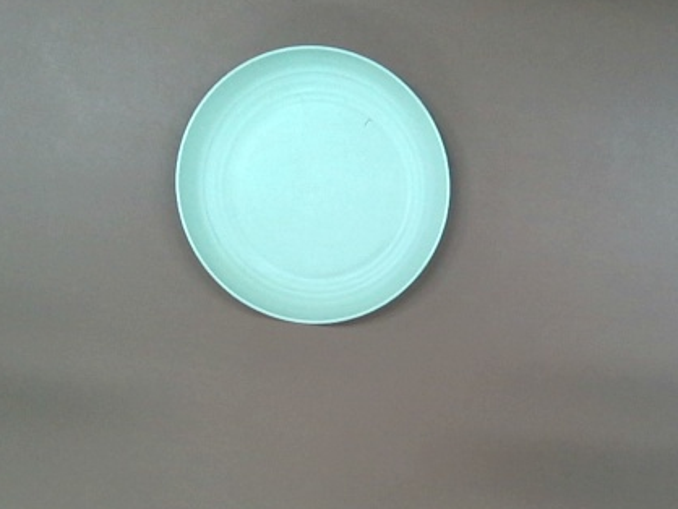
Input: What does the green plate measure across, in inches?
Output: Approximately 9.0 in
